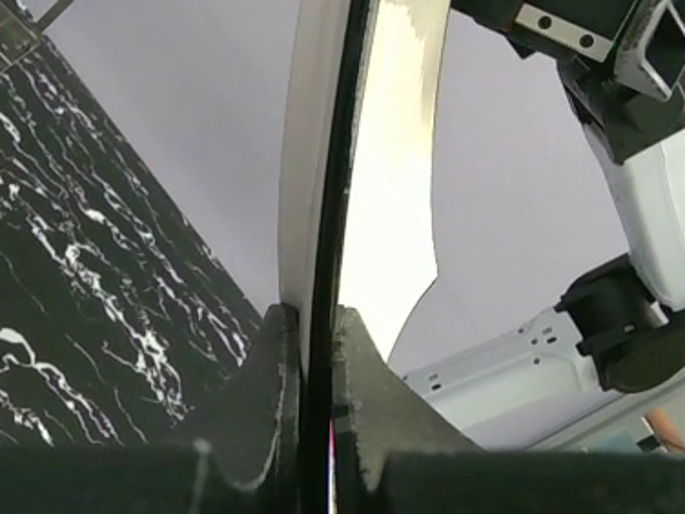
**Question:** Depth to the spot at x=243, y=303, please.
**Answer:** I'd say 91.6 centimeters.

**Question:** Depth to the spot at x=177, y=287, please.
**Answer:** I'd say 79.8 centimeters.

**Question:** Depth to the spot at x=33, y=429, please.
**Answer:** I'd say 51.2 centimeters.

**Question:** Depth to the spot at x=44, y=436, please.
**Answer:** I'd say 51.7 centimeters.

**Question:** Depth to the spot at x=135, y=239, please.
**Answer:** I'd say 78.1 centimeters.

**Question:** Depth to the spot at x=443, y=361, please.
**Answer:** I'd say 63.4 centimeters.

